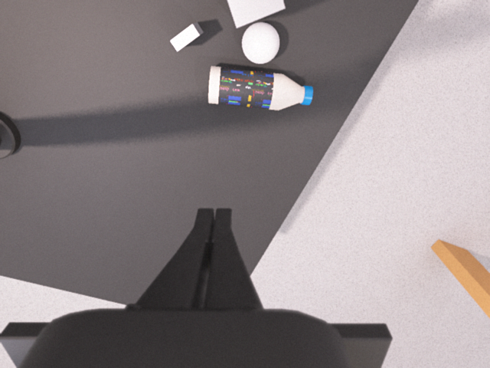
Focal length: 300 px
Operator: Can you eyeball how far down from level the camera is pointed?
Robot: 60 degrees
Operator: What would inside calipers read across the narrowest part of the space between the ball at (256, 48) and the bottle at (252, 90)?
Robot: 0.5 in
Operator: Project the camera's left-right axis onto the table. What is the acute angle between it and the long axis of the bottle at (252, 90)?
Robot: 7 degrees
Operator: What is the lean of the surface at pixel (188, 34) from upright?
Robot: 90 degrees
